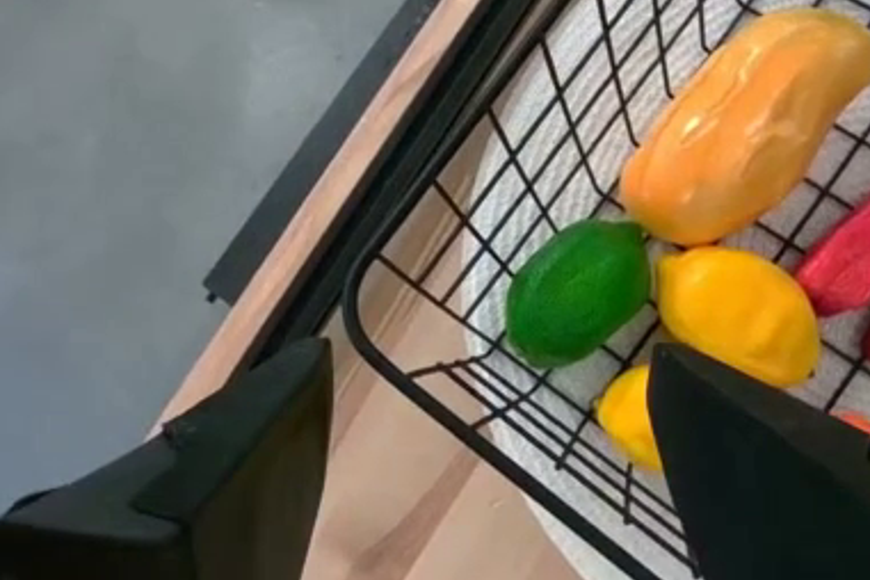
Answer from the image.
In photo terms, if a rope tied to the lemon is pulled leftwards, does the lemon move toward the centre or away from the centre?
Toward the centre
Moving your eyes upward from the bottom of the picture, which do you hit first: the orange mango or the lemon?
The lemon
